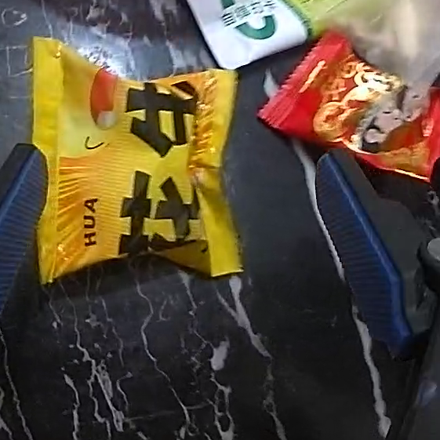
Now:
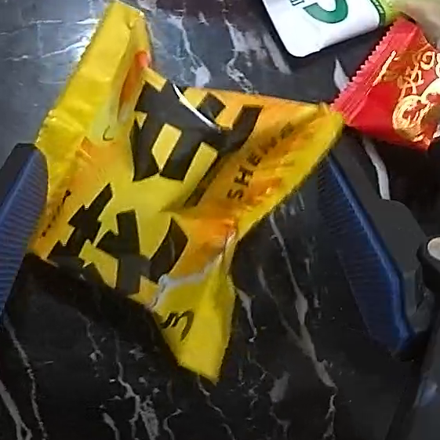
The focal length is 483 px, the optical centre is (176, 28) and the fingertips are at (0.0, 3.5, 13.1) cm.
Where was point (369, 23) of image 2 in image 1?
[296, 38]
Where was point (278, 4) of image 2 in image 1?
[212, 25]
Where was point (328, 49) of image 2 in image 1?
[257, 62]
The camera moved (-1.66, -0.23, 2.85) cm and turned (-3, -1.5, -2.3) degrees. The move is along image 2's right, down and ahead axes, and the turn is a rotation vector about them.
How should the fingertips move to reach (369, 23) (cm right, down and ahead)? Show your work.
Match in image 1: (296, 38)
Lens distortion: too large to triangulate
Estimated depth: about 17.5 cm
Right of the camera: about 7.4 cm
Down from the camera: about -0.2 cm
Offset = (right, down, depth) - fingertips = (7.4, -0.2, 17.5) - (0.0, 3.5, 13.1) = (7.4, -3.7, 4.4) cm
Between the fingers? no
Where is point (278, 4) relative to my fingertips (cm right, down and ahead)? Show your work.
Match in image 1: (212, 25)
Lens distortion: small
With the camera's turn undone = (212, 25) rotated by (3, 1.5, 2.3) degrees = (225, 1)
Disparity in x = 225 - 278 = -53 px
Pixels from centre = 225 - 176 = 49 px
Depth = (focal length * move right - pixels from centre * move ahead) / disparity = (483 * (-1.66) - 49 * 2.85) / (-53) = (-801.78 - 139.65) / (-53) = -941.43 / (-53) = 17.8 cm
Right of the camera = (x - centre x) * depth / focal length = (278 - 176) * 17.8 / 483 = 3.8 cm
Down from the camera = (y - centre y) * depth / focal length = (4 - 28) * 17.8 / 483 = -0.9 cm
Offset = (right, down, depth) - fingertips = (3.8, -0.9, 17.8) - (0.0, 3.5, 13.1) = (3.8, -4.4, 4.7) cm
Between the fingers? no
